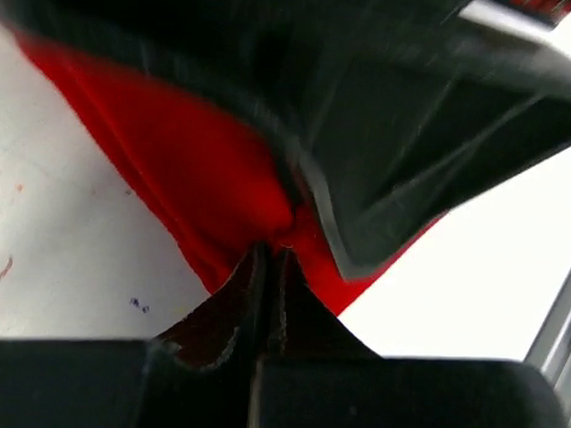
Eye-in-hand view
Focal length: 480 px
Checking: how far is the spot at (x=269, y=246) from my camera right now in centimetres? Roughly is fine. Tell me briefly.
15 cm.
Checking: how far is the spot at (x=77, y=148) from my camera right now in centimetres? Roughly is fine. Tell me briefly.
13 cm.
Checking: how far is the spot at (x=301, y=106) from my camera right now in centimetres? Roughly is fine. Tell me briefly.
7 cm.
Checking: how far is the spot at (x=559, y=299) from my camera right now in centimetres? Roughly is fine. Tell me briefly.
26 cm.
